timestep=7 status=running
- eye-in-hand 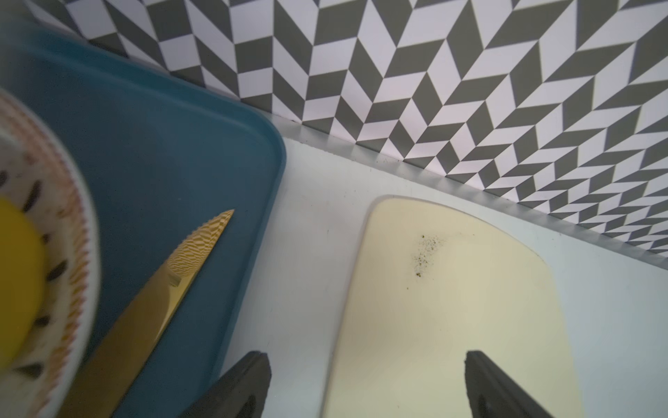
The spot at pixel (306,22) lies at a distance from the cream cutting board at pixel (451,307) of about 22 cm.
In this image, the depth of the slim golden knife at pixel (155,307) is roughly 13 cm.
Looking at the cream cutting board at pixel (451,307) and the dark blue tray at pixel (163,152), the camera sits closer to the dark blue tray.
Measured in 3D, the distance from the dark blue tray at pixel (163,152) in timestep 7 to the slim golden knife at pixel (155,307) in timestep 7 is 10 cm.
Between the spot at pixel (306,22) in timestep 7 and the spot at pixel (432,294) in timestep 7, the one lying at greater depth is the spot at pixel (432,294) in timestep 7.
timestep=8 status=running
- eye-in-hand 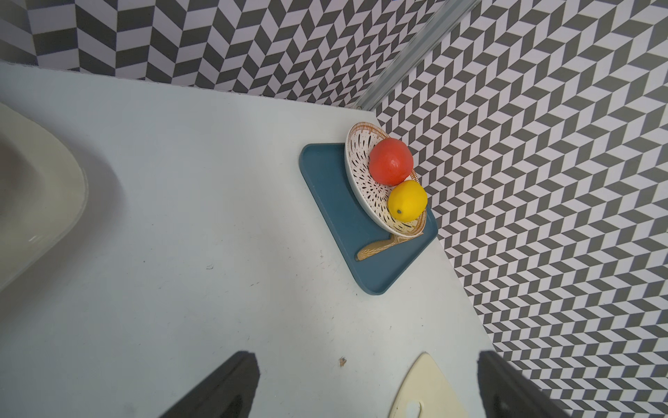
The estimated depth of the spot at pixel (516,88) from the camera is 41 cm.
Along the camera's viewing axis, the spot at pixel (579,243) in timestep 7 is 30 cm out.
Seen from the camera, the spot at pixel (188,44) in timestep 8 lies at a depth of 27 cm.
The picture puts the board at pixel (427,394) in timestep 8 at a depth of 34 cm.
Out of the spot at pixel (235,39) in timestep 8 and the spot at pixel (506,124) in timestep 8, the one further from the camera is the spot at pixel (506,124) in timestep 8.
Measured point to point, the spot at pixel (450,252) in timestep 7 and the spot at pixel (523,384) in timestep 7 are 11 cm apart.
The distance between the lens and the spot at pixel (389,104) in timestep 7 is 20 cm.
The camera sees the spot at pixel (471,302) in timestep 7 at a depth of 20 cm.
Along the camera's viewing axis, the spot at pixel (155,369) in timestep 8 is 17 cm out.
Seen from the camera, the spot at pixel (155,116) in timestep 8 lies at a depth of 24 cm.
